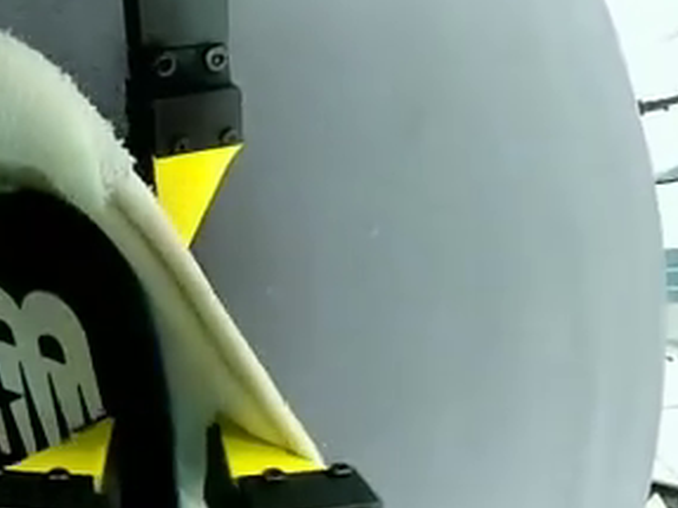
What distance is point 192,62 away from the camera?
0.10m

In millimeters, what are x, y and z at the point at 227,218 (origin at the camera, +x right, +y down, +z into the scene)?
(-38, -12, 167)

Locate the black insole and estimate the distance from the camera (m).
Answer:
(20,341), 0.094 m

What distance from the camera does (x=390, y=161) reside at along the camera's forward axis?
0.671 feet

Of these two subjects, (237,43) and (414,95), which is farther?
(414,95)

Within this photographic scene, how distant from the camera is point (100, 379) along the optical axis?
4.05 inches

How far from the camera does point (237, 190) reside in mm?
169

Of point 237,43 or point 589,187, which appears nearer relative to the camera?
point 237,43

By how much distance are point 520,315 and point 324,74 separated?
0.501 feet

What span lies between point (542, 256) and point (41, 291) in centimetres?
24.1

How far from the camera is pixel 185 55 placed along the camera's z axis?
95 millimetres

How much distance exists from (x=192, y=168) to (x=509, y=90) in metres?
0.20

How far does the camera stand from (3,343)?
0.09 m

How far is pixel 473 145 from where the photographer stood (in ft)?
0.76

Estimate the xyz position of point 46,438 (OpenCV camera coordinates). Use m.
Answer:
(-0.065, 0.045, 0.097)

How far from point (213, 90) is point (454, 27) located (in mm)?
178

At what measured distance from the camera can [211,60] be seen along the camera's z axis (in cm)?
9.7

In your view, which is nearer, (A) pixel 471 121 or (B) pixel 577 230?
(A) pixel 471 121
